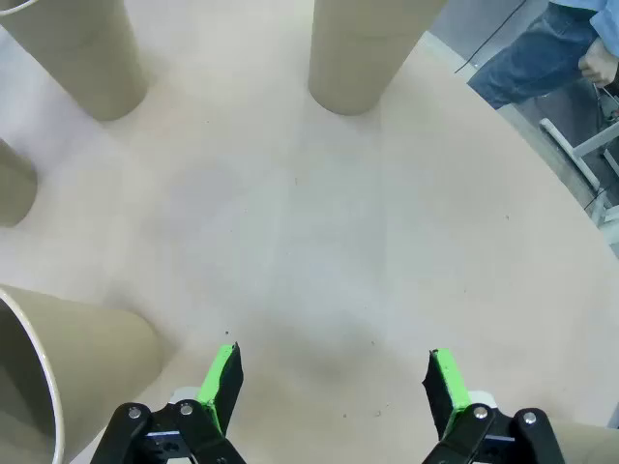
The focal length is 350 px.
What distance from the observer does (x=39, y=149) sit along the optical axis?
0.812 feet

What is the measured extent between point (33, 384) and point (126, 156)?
0.193m

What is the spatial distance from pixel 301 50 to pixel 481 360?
32.6 cm

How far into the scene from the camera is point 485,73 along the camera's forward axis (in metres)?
0.860

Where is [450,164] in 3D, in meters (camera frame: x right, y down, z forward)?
(0.127, -0.072, 0.292)

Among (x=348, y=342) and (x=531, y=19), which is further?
(x=531, y=19)

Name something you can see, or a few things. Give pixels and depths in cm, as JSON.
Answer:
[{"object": "cup", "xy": [68, 359], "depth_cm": 10.1}]

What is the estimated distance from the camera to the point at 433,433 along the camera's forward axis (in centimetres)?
24.9

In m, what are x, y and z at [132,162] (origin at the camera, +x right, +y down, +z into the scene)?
(-0.148, -0.068, 0.257)

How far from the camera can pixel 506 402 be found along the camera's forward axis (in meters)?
0.261

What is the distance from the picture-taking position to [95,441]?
0.213m

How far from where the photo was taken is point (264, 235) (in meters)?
0.261

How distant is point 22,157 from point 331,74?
0.935ft

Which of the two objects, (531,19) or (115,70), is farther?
(531,19)

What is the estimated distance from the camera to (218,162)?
0.873 ft

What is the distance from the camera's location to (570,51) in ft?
1.824

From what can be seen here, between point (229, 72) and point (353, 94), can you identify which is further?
point (229, 72)

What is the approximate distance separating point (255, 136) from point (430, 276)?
0.184 meters
